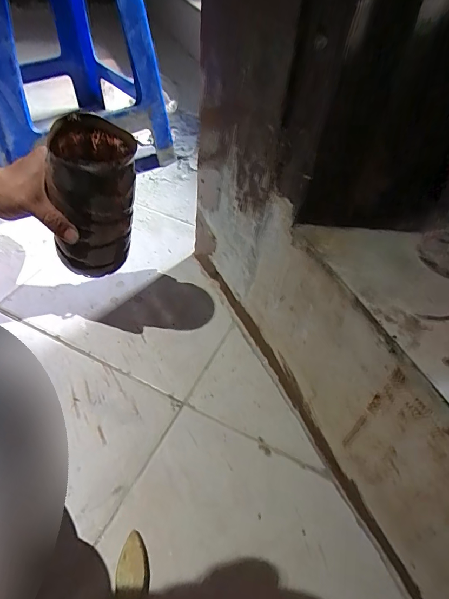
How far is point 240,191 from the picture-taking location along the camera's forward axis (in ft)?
1.468

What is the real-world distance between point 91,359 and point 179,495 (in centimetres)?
20.1

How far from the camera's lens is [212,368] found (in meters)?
0.498

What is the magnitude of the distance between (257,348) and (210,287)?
0.129 meters

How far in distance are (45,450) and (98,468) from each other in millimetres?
62

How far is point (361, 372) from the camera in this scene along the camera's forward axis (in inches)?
13.06

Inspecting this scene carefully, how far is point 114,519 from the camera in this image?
1.224ft

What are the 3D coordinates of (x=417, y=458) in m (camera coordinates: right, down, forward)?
(0.148, 0.122, 0.300)

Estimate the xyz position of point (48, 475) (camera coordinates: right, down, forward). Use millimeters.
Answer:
(-178, 179, 397)

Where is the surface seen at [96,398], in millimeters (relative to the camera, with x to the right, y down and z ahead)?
(-149, 116, 456)

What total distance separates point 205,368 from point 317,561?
0.233 meters

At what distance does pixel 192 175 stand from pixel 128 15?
0.289 metres

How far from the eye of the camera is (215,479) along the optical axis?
0.405m

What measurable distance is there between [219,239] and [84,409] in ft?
0.912

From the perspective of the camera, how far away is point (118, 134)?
41.5cm

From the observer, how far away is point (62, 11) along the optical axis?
88.2 centimetres

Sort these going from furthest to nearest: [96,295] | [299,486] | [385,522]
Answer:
[96,295] > [299,486] > [385,522]

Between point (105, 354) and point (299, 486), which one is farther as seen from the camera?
point (105, 354)

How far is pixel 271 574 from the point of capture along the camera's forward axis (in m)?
0.353

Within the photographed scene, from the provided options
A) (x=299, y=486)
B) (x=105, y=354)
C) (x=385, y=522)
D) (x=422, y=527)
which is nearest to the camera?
(x=422, y=527)

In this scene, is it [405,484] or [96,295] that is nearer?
[405,484]

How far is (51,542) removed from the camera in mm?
356
